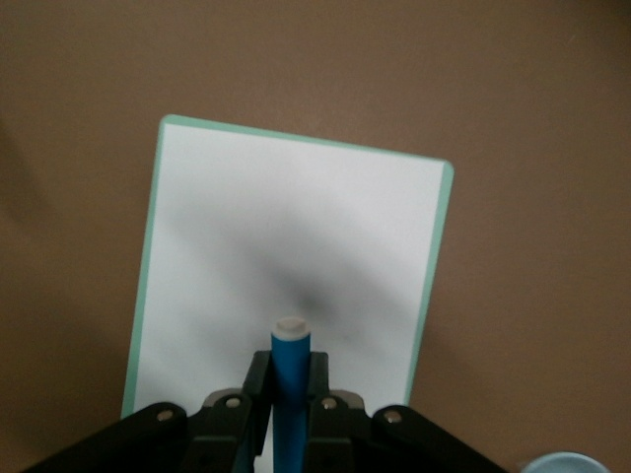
the depth at pixel [76, 151]? (in centimeters) Leave out the unit.

29.1

Is pixel [371, 252] further away from the camera than the marker at [290, 384]? True or false?

True

From the camera, how far is pixel [571, 347]? (in centimeters) Leave out the unit.

29.2

